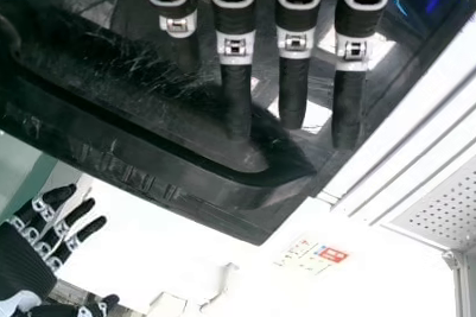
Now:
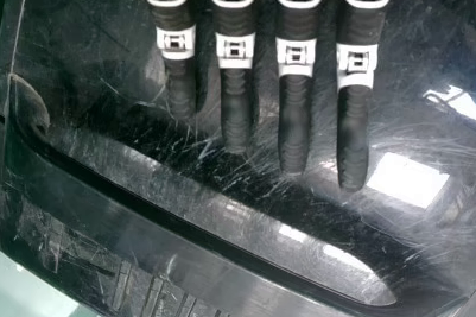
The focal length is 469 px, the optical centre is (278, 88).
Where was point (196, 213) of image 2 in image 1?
[128, 98]
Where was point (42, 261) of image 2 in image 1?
[25, 130]
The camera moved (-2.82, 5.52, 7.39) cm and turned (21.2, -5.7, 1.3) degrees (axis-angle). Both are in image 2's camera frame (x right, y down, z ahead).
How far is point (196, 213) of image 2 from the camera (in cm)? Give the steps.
Match in image 1: (128, 98)
Lens distortion: too large to triangulate
Depth by eye ≈ 17.7 cm
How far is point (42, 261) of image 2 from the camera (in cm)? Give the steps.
Match in image 1: (25, 130)
Lens distortion: too large to triangulate
Depth by eye ≈ 21.1 cm
